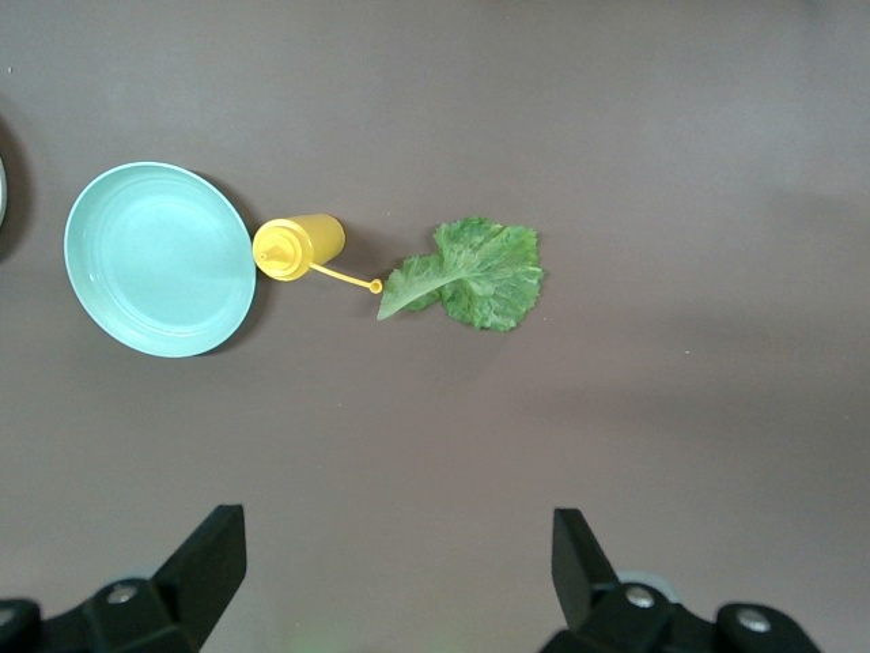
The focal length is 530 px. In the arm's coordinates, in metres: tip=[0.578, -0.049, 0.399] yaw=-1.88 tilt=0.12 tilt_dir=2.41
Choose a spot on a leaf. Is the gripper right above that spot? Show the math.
Leaf: at (484, 275)
Going straight down, the gripper lands at: (442, 299)
Offset right in the image ~ 0.043 m
Offset up in the image ~ 0.026 m
Image right, in the arm's axes = (cos(yaw), sin(yaw)) = (cos(-1.88), sin(-1.88)) = (-0.304, -0.953)
Image up, in the arm's axes = (-sin(yaw), cos(yaw)) = (0.953, -0.304)
Move = offset right * image right + offset up * image up = 0.043 * (-0.304, -0.953) + 0.026 * (0.953, -0.304) = (0.012, -0.049) m
New position = tip + move = (0.578, -0.049) + (0.012, -0.049) = (0.590, -0.098) m
Distance to move = sqrt(0.012**2 + (-0.049)**2) = 0.050 m
Lined up (within 0.02 m)? 0.050 >= 0.02, so no
